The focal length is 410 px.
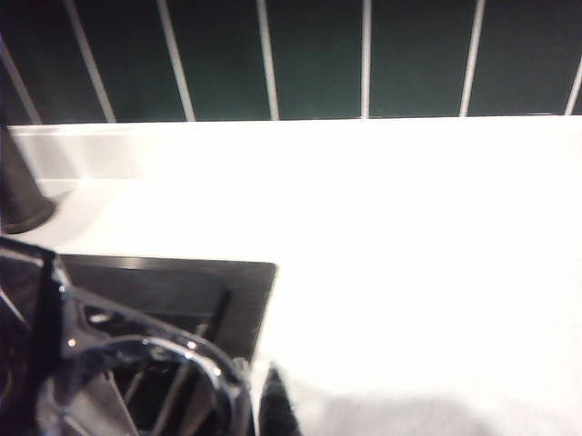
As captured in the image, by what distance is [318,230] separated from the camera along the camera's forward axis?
0.33 meters

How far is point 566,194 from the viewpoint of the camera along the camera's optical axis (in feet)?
1.10

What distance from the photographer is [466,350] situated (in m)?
0.23

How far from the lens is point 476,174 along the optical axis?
35.0 centimetres

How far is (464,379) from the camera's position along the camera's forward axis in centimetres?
21.4

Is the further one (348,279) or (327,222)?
(327,222)

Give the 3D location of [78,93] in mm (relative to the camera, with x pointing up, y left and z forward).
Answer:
(111, 195, 373)

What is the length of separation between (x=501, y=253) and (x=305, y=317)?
144mm

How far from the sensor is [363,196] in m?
0.36

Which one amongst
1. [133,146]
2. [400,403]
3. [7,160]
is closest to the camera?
[400,403]

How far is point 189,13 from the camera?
31.9 cm

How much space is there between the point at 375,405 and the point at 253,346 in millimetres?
73

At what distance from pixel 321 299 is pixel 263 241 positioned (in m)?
0.08

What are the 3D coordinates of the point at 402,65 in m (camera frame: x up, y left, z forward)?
(0.115, -0.081, 0.317)

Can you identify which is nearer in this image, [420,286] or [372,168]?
[420,286]

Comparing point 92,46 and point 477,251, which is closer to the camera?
point 477,251

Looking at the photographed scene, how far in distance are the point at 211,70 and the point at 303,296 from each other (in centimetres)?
20.2

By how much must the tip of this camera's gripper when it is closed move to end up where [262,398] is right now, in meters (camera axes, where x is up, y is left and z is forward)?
(-0.056, 0.009, 0.118)

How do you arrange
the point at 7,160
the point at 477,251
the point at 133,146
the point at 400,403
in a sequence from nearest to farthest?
the point at 400,403 < the point at 477,251 < the point at 7,160 < the point at 133,146

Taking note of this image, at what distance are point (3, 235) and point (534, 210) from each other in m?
0.44

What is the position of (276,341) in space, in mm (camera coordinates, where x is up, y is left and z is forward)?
(-73, 11, 242)

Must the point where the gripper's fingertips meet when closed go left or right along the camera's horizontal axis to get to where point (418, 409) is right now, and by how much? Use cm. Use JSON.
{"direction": "right", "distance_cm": 6.9}

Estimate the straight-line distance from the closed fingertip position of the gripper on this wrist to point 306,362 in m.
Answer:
0.14

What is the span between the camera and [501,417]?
0.20 metres

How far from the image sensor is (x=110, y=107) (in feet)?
1.24

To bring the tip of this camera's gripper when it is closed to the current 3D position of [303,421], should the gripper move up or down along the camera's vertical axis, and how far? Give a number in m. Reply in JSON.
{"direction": "down", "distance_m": 0.063}

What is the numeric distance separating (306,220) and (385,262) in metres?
0.08
